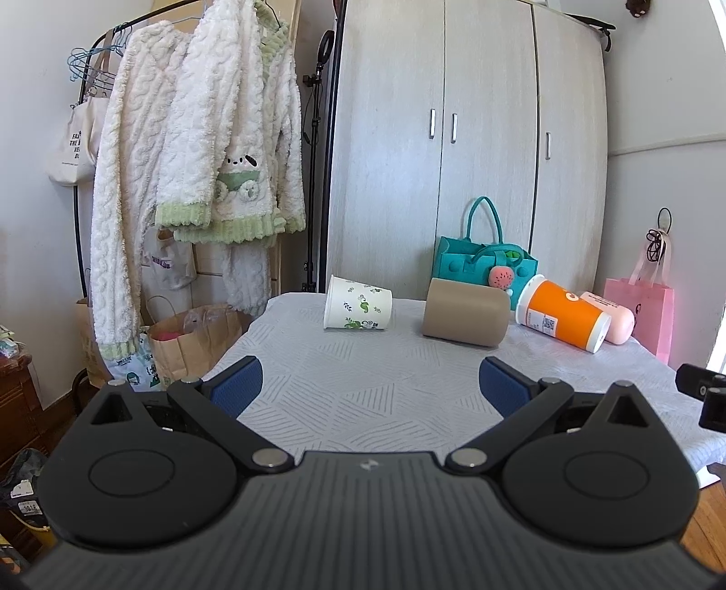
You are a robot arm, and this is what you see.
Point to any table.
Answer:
(x=363, y=390)
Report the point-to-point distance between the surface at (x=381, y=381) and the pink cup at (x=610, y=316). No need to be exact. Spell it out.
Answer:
thirty-three centimetres
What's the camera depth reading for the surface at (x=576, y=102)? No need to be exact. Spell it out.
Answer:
ninety-six centimetres
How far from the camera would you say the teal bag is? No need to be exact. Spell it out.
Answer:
eighty-eight centimetres
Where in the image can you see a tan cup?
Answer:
(x=463, y=312)
